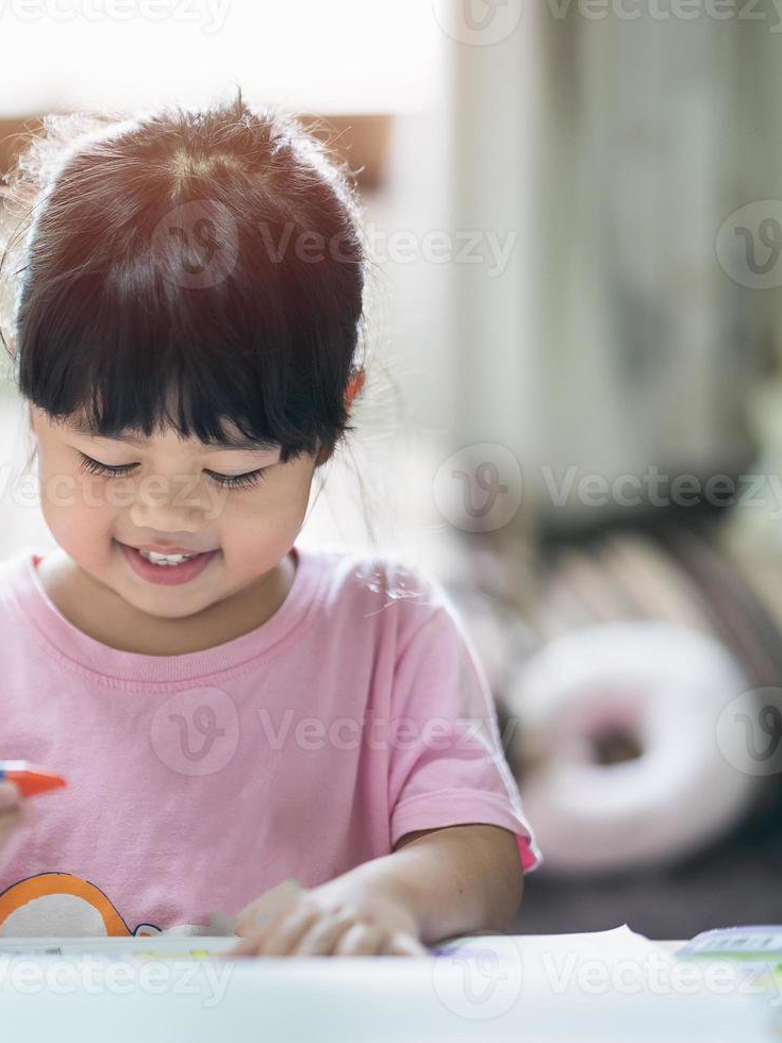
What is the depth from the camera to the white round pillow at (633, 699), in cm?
191.8
